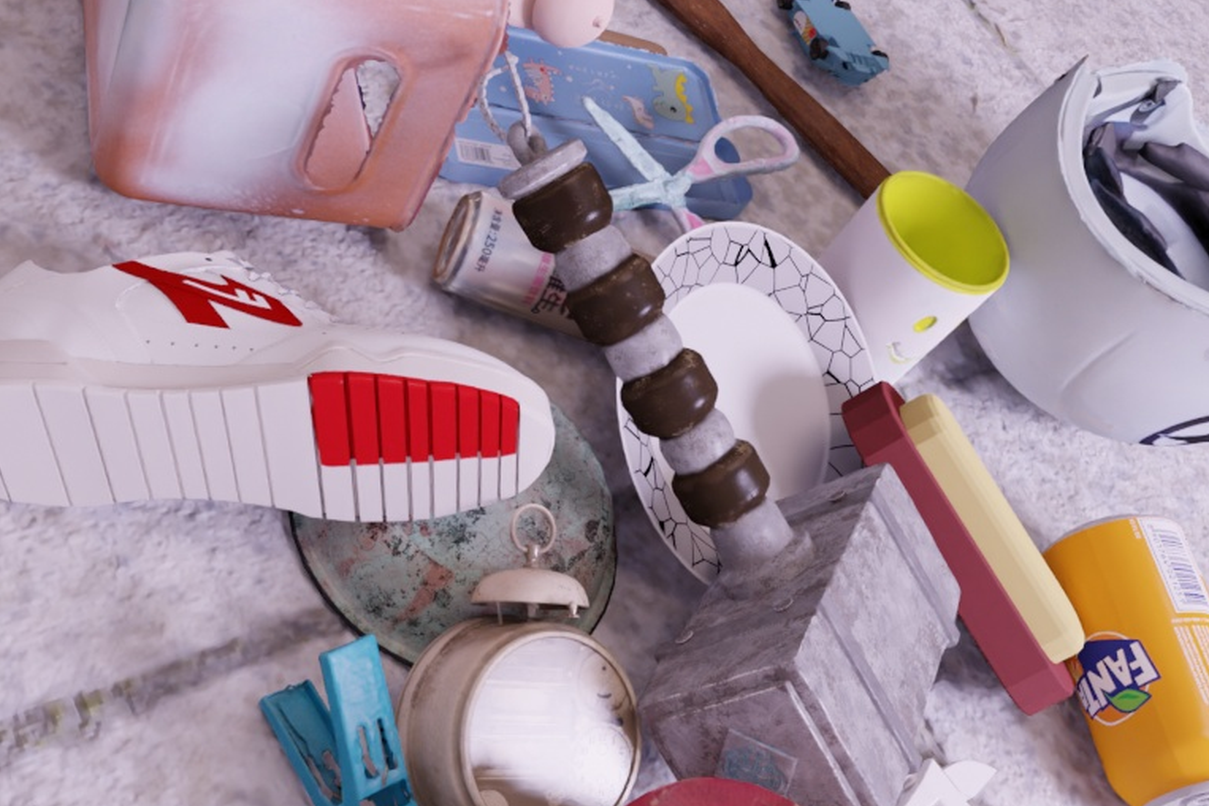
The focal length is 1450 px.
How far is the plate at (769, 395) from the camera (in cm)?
72.2
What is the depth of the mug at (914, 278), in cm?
80.6
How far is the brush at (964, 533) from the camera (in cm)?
71.4
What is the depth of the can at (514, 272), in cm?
73.8
